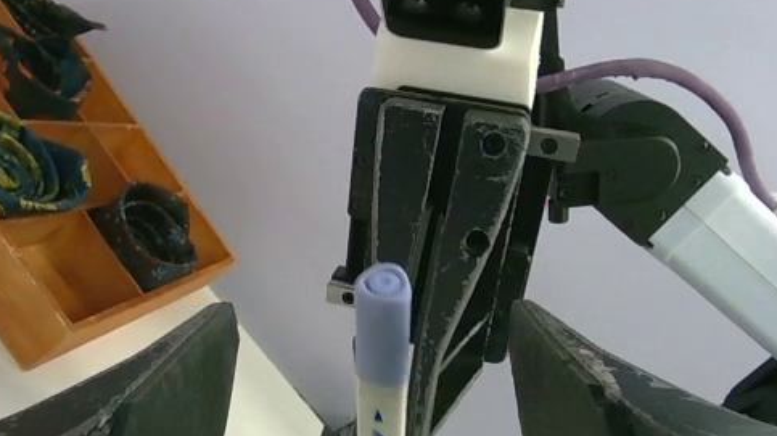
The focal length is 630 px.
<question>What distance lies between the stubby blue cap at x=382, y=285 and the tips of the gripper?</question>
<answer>about 0.012 m</answer>
